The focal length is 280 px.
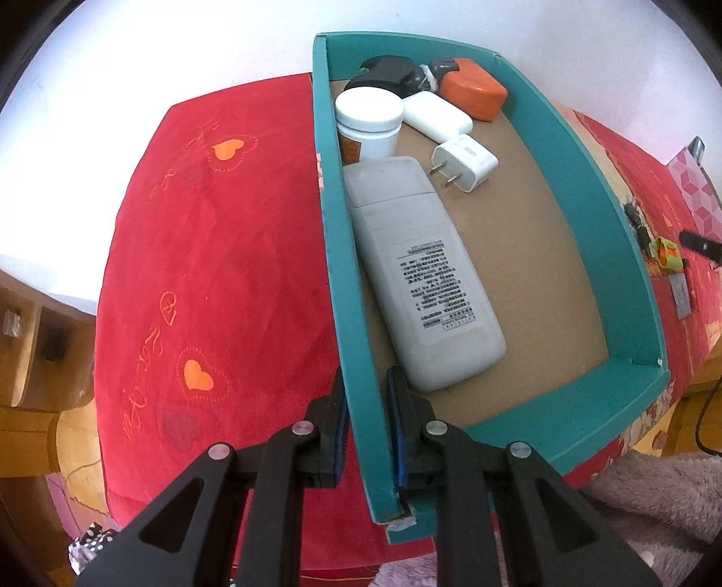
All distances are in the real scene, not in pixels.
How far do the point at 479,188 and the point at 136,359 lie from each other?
0.275 metres

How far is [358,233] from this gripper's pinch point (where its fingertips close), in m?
0.075

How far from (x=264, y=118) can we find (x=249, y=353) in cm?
20.1

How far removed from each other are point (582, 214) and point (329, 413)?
0.214 metres

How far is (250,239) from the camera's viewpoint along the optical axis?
0.547 feet

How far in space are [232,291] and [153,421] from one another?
0.109 meters

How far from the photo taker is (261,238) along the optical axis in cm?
16.7

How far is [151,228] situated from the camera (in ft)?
0.542

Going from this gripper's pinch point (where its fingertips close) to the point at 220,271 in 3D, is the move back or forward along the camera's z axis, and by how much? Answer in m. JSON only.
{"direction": "forward", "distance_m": 0.030}

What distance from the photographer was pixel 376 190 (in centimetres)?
15.2

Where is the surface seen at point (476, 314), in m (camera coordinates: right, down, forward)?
(0.057, 0.006, 0.137)

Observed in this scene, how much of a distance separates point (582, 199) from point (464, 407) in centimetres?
17.2

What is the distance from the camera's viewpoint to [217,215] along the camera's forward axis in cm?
17.0

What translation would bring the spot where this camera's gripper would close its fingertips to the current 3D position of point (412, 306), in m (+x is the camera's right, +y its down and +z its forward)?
(0.023, -0.033, 0.004)

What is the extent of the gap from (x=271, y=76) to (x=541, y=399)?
38.1 centimetres

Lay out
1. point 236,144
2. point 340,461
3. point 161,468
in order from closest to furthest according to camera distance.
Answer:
point 340,461, point 161,468, point 236,144

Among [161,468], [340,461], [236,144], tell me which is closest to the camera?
[340,461]

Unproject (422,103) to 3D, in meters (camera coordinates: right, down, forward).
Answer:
(0.045, -0.158, 0.176)

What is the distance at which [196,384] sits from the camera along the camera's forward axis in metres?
0.143

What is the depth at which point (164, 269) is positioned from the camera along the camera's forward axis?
0.158 m

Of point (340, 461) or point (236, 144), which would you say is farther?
point (236, 144)

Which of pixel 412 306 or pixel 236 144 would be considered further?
pixel 236 144

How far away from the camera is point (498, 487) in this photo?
6.1cm

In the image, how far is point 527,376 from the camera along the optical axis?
5.68 inches

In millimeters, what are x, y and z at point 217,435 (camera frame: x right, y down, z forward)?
(-90, 81, 137)

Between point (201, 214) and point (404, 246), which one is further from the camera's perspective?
point (201, 214)

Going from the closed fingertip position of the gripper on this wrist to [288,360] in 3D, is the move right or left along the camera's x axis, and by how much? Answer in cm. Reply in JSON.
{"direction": "left", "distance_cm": 4.4}
